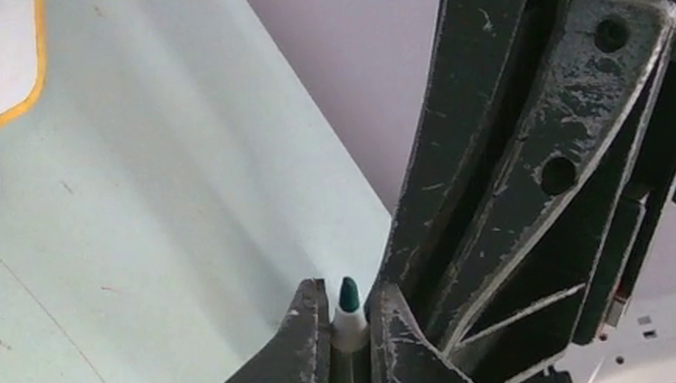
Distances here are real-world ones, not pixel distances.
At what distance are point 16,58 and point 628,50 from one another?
11.62 inches

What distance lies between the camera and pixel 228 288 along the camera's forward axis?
458 millimetres

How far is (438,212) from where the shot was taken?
0.517 ft

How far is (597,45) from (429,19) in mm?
568

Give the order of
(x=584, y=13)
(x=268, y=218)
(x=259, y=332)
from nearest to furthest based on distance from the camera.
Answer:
(x=584, y=13), (x=259, y=332), (x=268, y=218)

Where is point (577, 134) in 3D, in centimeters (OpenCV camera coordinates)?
(5.4, -1.3, 14.8)

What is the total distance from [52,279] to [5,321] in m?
0.036

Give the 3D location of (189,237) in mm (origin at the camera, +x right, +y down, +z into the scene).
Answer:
(-98, 31, 449)

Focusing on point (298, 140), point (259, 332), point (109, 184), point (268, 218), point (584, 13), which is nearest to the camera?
point (584, 13)

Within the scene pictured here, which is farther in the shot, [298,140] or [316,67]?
[316,67]

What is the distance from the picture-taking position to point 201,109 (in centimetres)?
53.6

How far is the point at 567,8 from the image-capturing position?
147 millimetres

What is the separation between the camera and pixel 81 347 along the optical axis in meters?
0.341

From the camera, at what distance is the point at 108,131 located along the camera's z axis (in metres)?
0.436

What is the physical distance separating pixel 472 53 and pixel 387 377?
95mm

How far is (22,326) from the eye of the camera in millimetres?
321

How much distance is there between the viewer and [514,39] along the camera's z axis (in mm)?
156

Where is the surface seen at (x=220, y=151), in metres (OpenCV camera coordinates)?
(-0.091, -0.030, 0.528)

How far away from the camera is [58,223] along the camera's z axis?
368 mm

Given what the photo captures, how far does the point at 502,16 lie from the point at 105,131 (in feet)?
1.096

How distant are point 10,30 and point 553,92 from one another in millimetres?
276

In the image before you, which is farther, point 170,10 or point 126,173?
point 170,10

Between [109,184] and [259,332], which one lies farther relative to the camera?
[259,332]
